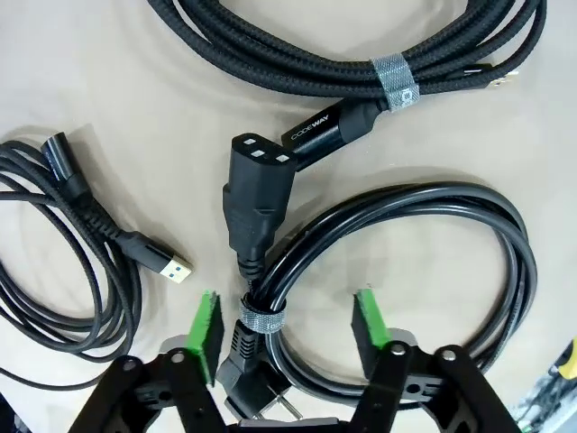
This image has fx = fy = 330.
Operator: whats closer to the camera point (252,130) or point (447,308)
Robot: Point (252,130)
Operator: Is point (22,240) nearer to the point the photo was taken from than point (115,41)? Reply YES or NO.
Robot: NO
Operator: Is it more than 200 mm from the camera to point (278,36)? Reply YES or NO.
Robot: NO
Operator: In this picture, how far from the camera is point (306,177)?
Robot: Roughly 131 mm
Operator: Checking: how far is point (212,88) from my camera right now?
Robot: Roughly 116 mm
